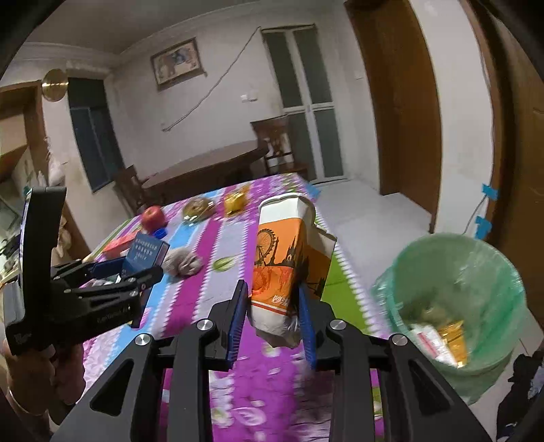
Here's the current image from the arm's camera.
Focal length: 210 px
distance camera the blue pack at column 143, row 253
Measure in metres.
0.19
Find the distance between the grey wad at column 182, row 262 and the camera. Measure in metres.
0.32
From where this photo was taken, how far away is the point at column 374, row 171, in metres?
2.09
